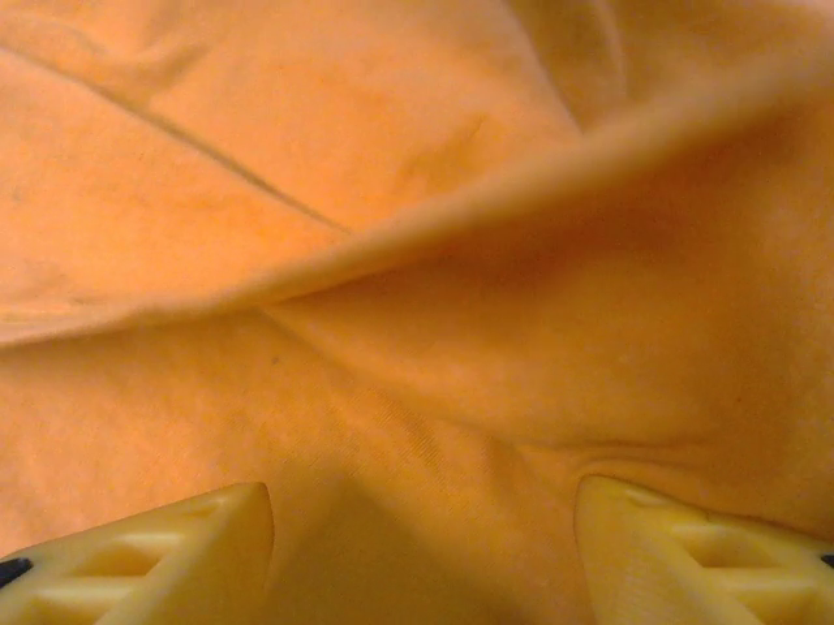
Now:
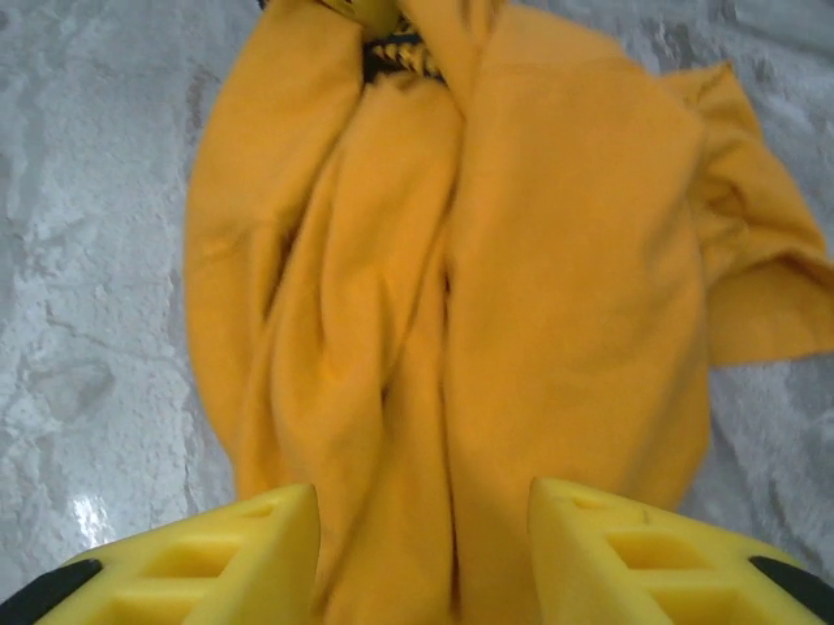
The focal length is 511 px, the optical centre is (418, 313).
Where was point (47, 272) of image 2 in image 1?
out of view
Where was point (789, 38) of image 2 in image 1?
out of view
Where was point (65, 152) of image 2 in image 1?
out of view
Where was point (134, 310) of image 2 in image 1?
out of view
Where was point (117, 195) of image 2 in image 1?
out of view
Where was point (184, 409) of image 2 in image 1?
out of view
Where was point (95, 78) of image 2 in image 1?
out of view
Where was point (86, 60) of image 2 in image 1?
out of view
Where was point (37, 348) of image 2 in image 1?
out of view
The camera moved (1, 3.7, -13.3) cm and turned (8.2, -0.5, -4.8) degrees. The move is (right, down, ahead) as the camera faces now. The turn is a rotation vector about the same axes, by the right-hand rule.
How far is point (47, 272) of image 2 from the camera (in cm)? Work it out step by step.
In image 1: out of view, so can't triangulate
Depth ≈ 25.7 cm
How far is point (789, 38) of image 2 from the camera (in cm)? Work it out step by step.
In image 1: out of view, so can't triangulate
Depth ≈ 37.0 cm
